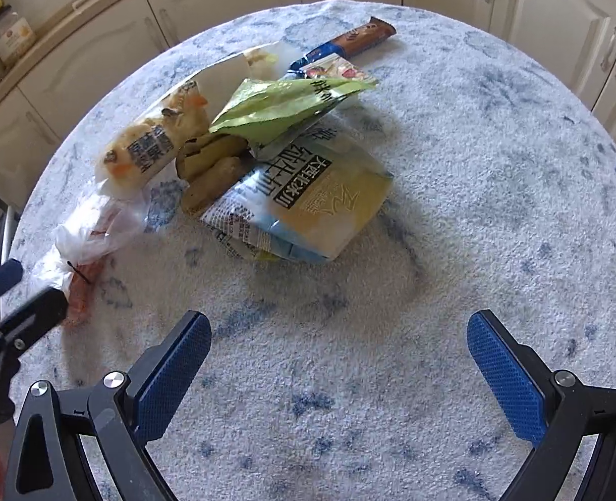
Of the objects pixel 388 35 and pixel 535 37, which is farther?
pixel 535 37

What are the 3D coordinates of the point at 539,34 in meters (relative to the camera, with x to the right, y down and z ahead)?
(0.608, -0.567, 0.499)

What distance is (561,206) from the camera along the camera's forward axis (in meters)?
0.130

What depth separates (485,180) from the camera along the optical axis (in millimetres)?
148

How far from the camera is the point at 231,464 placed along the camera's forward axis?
0.115 metres

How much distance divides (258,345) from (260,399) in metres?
0.025

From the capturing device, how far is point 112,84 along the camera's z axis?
69.4cm

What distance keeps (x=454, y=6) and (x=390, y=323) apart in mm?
1068

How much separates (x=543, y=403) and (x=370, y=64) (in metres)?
0.239

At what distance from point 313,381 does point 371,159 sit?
0.105 meters

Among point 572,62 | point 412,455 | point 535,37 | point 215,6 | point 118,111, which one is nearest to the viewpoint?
point 412,455

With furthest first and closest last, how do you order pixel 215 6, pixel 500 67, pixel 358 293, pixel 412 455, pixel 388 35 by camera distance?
pixel 215 6
pixel 388 35
pixel 500 67
pixel 358 293
pixel 412 455

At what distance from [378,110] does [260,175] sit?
0.095 metres

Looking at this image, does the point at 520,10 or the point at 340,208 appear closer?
the point at 340,208

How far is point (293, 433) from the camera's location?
117mm

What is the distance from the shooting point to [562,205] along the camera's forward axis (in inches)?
5.14

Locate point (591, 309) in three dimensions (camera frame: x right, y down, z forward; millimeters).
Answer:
(139, 34, 105)

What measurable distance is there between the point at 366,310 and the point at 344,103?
137 millimetres

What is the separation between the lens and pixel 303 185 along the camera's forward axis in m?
0.137

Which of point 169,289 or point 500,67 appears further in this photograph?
point 500,67

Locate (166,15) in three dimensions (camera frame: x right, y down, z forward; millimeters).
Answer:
(-417, -630, 612)

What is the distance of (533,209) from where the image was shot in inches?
5.29

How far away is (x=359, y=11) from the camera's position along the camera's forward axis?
0.254m
